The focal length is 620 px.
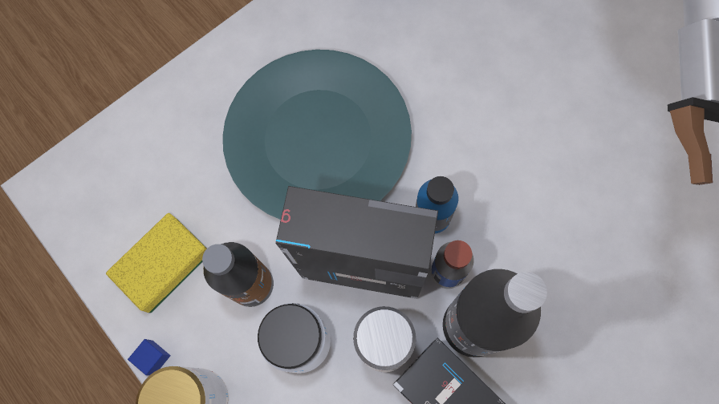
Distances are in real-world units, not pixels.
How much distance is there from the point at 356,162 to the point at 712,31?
0.462m

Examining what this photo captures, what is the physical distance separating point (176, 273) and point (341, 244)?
28.0cm

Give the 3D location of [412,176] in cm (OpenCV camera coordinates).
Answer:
(7.1, -3.4, 82.9)

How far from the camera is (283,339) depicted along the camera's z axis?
2.222ft

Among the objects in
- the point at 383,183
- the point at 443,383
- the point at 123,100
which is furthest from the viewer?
the point at 123,100

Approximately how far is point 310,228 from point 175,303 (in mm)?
290

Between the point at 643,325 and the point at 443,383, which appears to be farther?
the point at 643,325

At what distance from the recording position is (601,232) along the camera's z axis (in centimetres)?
79.9

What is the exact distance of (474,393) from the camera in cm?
67.9

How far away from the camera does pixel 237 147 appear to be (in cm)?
83.3

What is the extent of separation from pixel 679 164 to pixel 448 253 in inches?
14.45

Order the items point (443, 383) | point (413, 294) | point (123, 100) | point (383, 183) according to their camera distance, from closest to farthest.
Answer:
point (443, 383)
point (413, 294)
point (383, 183)
point (123, 100)

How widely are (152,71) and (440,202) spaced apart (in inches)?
57.67

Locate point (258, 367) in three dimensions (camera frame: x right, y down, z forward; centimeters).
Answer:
(-12.4, 20.4, 76.7)

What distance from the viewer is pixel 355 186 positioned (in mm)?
819

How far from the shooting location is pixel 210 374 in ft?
2.389

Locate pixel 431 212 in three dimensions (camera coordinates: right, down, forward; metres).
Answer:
(0.069, 0.010, 0.597)

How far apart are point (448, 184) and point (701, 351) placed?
14.76 inches

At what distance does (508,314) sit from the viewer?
0.522m

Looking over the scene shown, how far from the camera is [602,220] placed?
80.3 centimetres

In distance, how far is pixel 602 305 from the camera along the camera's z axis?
0.773 metres
